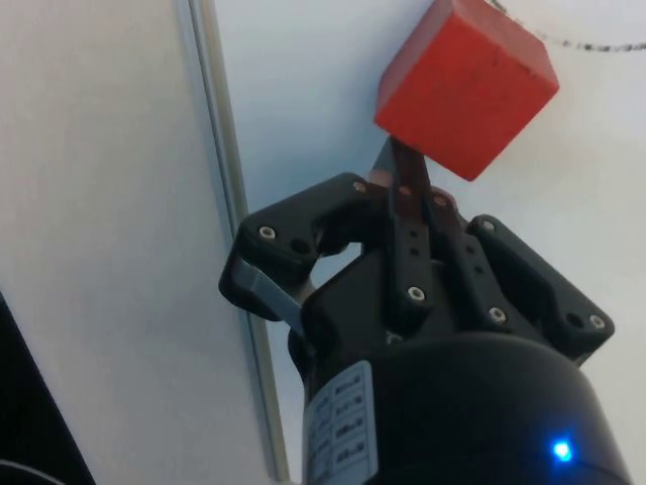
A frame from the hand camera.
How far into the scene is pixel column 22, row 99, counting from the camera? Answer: ~31.8 cm
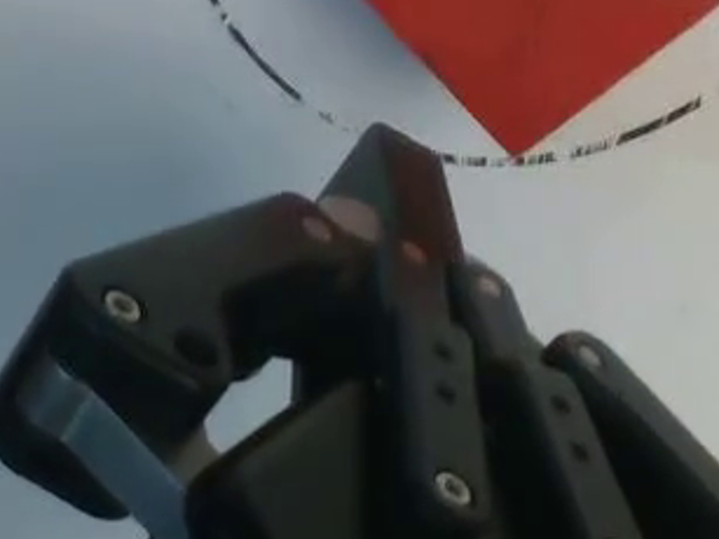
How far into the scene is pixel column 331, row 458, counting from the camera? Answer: ~14.8 cm
